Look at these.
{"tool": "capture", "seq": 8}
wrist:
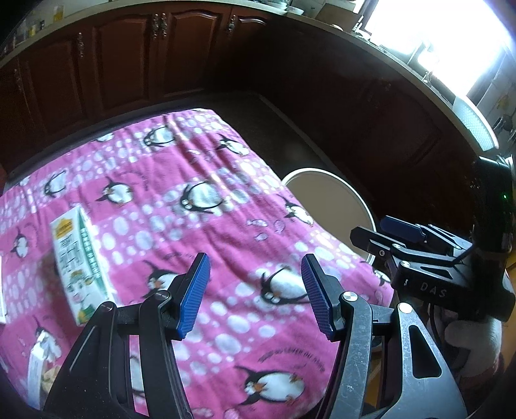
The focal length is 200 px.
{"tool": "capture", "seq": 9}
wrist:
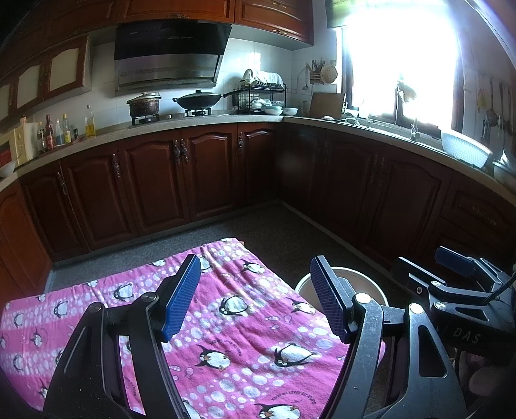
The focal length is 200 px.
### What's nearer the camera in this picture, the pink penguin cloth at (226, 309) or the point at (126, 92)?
pink penguin cloth at (226, 309)

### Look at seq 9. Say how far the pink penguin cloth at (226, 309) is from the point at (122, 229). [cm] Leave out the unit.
115.1

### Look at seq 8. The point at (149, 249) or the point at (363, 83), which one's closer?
point at (149, 249)

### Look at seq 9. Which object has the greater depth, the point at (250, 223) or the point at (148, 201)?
point at (250, 223)

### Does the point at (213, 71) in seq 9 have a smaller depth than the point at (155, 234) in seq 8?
No

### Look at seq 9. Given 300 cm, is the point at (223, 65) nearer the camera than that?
Yes

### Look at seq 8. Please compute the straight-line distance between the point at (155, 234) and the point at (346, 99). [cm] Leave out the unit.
110.8

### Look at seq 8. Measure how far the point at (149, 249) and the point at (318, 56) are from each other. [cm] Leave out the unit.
125.1

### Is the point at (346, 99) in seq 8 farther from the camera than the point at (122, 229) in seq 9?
No

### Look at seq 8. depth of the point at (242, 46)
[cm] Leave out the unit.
96.1

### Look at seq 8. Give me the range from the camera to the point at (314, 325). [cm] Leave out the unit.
16.1

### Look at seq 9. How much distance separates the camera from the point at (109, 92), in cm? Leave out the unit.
105.4

